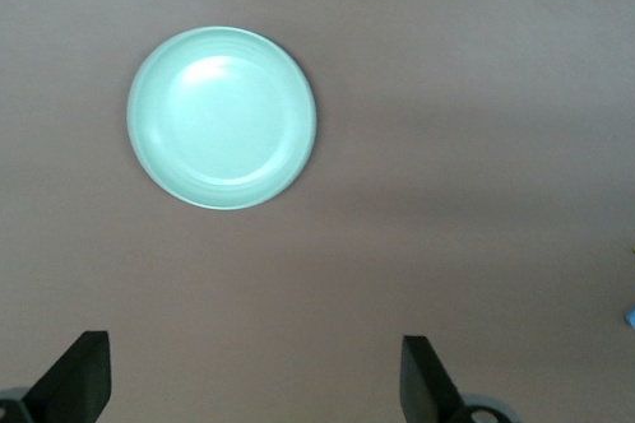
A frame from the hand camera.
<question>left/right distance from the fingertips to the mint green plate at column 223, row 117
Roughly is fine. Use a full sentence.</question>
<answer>The left/right displacement of the mint green plate at column 223, row 117 relative to the tool tip is 6 cm to the left.</answer>
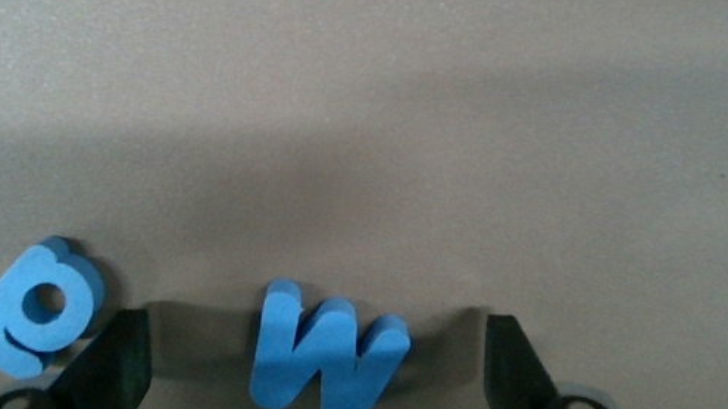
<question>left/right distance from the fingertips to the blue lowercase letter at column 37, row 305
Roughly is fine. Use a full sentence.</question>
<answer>The left/right displacement of the blue lowercase letter at column 37, row 305 relative to the tool tip is 7 cm to the left.</answer>
